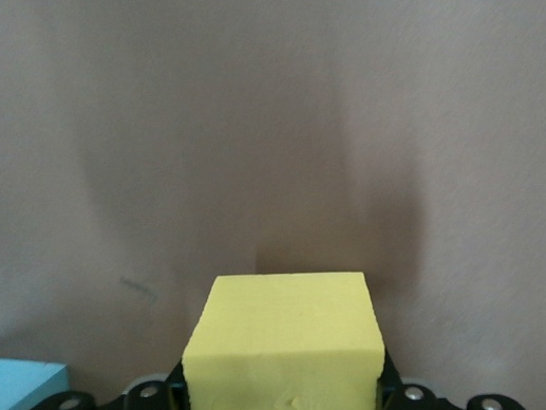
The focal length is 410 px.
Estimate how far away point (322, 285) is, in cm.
15.7
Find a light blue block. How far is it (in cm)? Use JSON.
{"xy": [11, 386], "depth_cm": 18.8}
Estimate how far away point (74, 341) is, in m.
0.203
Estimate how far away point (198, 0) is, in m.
0.168
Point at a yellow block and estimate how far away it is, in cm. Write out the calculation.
Pixel: (283, 354)
Endpoints: (184, 367), (381, 367)
Span in the image = 381 - 184 = 197 px
Real span ≈ 5.7 cm
Depth = focal length · real span / span in the image = 410 · 5.7 / 197 = 11.9 cm
